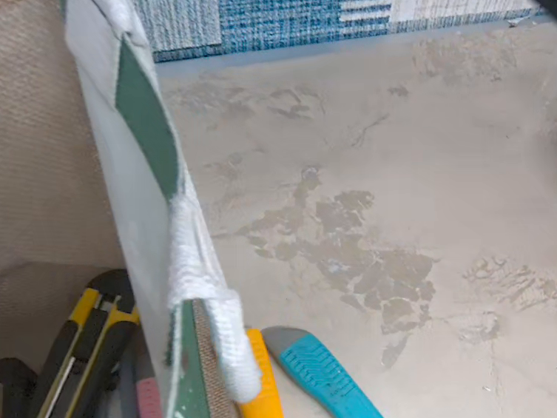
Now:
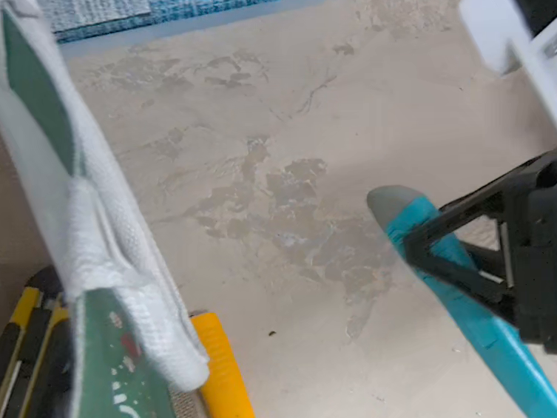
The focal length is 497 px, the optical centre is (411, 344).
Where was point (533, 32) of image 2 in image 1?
moved
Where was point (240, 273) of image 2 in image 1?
[284, 293]
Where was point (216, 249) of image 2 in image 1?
[264, 269]
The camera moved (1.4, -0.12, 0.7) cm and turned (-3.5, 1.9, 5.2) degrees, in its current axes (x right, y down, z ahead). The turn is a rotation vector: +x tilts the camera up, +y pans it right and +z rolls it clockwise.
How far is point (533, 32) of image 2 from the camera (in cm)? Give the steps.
In image 1: it moved, so can't triangulate
Depth by eye ≈ 18.3 cm
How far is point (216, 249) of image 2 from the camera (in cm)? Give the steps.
In image 1: (264, 269)
Lens distortion: small, but non-square pixels can throw off triangulation
Depth by eye ≈ 39.0 cm
